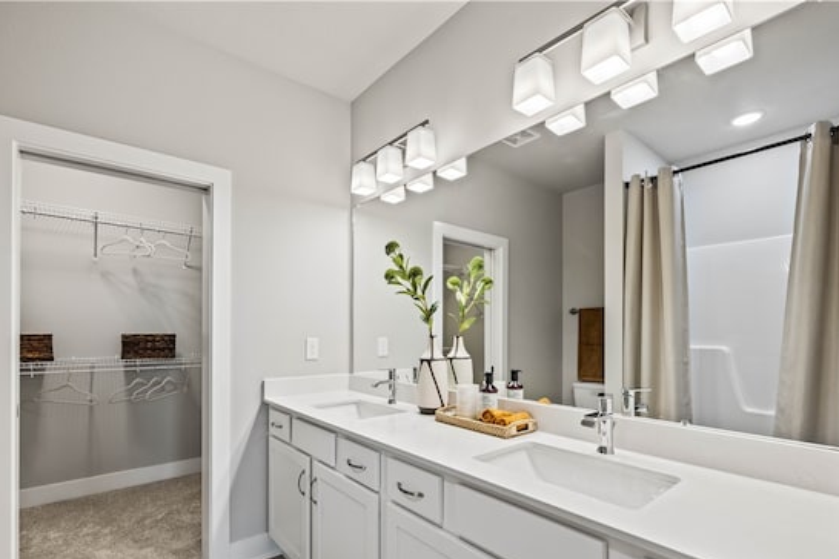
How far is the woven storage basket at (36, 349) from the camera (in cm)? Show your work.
Edges: (19, 348), (53, 348)
Actual size ≈ 21.2 cm
Apparent size = 53 - 19 = 34 px
Focal length ≈ 450 px
Depth = focal length × actual size / apparent size = 450 × 21.2 / 34 = 280.6 cm
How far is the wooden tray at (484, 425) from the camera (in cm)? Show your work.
Edges: (436, 421), (537, 426)
Actual size ≈ 35.5 cm
Apparent size = √((537 - 436)² + (426 - 421)²) = 101 px
Depth = focal length × actual size / apparent size = 450 × 35.5 / 101 = 158.2 cm
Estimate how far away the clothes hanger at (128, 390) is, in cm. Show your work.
Edges: (110, 403), (146, 379)
Actual size ≈ 32.2 cm
Apparent size = √((146 - 110)² + (403 - 379)²) = 43 px
Depth = focal length × actual size / apparent size = 450 × 32.2 / 43 = 337.0 cm
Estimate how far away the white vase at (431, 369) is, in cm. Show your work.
Edges: (431, 334), (433, 414)
Actual size ≈ 34.6 cm
Apparent size = √((433 - 431)² + (414 - 334)²) = 80 px
Depth = focal length × actual size / apparent size = 450 × 34.6 / 80 = 194.6 cm
